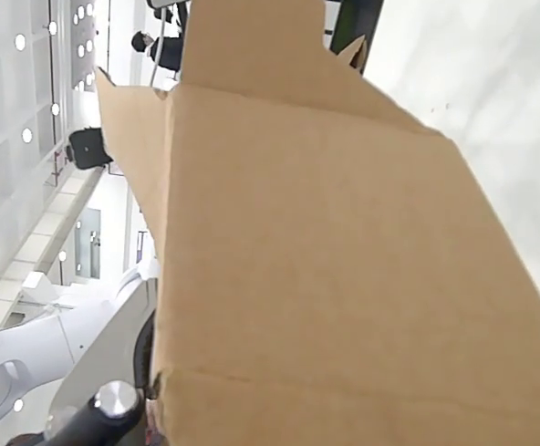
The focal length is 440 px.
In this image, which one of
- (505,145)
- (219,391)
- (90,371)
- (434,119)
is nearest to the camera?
(219,391)

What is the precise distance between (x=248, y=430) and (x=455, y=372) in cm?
3.8

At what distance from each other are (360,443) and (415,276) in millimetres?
34

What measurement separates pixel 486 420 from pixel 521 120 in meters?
0.291

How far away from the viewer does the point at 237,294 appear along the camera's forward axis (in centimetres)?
7.6

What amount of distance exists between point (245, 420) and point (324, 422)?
1.2 centimetres

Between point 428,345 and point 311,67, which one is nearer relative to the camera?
point 428,345

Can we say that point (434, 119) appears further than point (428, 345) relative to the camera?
Yes

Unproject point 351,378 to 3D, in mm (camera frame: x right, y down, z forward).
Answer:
(13, 25, 71)

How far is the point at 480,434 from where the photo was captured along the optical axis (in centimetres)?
7.1

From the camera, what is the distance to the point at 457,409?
0.238 ft

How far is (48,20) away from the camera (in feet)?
21.945

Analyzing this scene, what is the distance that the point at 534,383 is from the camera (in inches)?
3.17

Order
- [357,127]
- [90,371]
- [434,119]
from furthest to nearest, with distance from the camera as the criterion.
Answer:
[434,119], [357,127], [90,371]

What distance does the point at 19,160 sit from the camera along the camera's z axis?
6254 mm

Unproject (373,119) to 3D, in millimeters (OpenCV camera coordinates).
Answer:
(24, -25, 114)

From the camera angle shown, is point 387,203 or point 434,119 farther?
point 434,119

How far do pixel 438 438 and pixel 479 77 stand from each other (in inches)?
13.89

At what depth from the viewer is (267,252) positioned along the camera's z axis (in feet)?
0.267

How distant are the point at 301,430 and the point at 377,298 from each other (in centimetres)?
2.9

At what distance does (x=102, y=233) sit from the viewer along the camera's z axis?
249.31 inches

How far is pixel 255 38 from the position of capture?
0.111 metres

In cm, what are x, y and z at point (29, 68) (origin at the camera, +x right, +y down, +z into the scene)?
(-366.0, -240.7, 625.2)
